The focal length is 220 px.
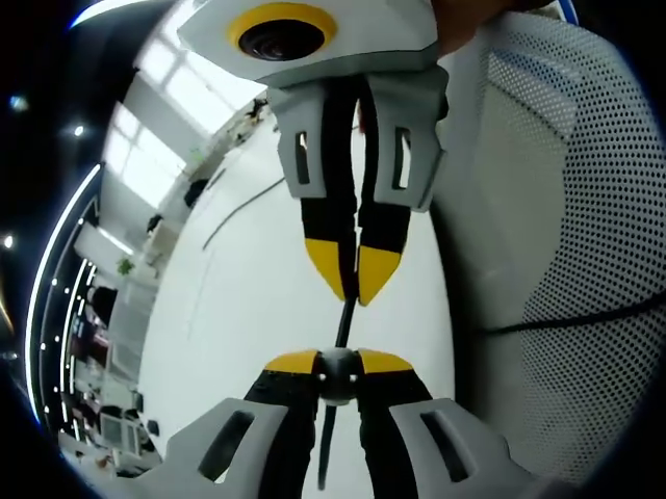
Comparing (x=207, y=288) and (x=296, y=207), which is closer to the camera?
(x=296, y=207)

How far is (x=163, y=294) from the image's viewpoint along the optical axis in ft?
2.339

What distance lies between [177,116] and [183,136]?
29.5 centimetres

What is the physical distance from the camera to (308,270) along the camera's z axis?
32.3cm

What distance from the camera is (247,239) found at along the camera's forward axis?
47.9 cm

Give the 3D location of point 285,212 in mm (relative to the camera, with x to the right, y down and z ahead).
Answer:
(-105, -82, 443)

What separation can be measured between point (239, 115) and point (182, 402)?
99.59 inches

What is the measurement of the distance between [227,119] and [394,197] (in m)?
2.713

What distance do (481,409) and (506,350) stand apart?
0.185 ft

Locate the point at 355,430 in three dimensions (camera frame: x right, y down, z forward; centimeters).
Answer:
(2.0, 18.4, 17.2)

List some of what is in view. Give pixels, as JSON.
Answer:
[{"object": "black cable", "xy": [342, 323]}, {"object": "small grey cable gland", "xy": [335, 377]}]

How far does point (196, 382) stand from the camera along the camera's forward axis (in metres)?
0.339

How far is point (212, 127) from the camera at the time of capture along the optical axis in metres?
1.999

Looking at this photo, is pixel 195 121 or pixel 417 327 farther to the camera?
pixel 195 121

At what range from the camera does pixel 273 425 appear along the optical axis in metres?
0.046

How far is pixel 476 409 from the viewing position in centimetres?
12.8

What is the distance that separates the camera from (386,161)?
0.270ft

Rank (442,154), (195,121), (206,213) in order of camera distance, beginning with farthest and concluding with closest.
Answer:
(195,121)
(206,213)
(442,154)
